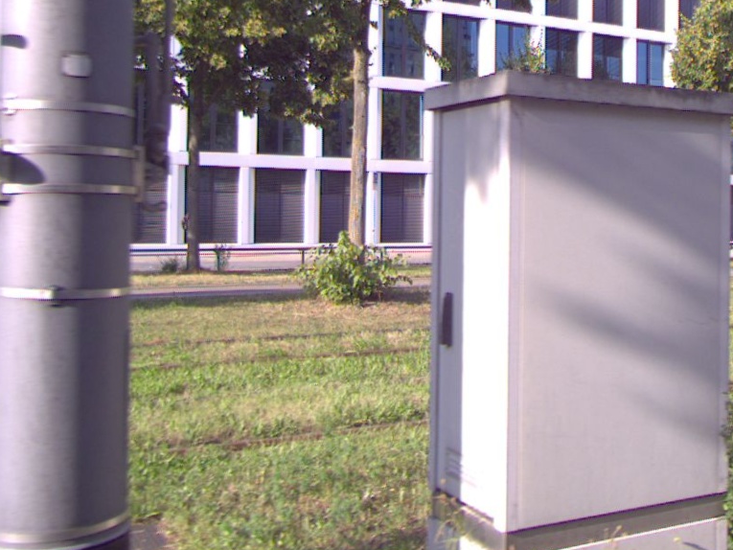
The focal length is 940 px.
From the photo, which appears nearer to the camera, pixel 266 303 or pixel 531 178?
pixel 531 178

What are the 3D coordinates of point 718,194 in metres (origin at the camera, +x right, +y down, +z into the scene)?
(1.19, -0.25, 3.06)

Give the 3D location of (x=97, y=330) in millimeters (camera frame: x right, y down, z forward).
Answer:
(-2924, 561, 11028)

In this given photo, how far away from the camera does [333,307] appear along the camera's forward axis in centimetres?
1330

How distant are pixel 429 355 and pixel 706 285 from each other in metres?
5.81

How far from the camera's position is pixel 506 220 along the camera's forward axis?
9.11 ft

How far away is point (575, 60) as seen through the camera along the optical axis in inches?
1720

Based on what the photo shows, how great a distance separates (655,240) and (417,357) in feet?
18.8

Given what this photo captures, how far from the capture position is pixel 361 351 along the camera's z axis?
354 inches

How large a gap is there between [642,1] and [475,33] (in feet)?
32.9

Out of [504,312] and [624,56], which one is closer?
[504,312]

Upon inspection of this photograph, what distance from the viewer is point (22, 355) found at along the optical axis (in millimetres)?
9330

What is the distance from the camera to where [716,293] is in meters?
3.17

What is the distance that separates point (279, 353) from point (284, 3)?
17296mm

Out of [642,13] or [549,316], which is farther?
[642,13]

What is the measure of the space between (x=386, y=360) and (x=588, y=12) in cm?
3895

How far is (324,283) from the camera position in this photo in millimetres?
14153

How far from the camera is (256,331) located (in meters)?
10.6

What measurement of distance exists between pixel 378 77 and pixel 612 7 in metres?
13.2

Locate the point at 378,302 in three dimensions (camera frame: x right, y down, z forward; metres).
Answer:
(0.21, 0.37, 13.70)

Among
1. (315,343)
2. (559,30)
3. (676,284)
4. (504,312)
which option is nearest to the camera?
(504,312)

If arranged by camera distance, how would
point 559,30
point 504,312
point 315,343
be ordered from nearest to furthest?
point 504,312
point 315,343
point 559,30

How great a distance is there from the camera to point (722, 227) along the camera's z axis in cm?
311
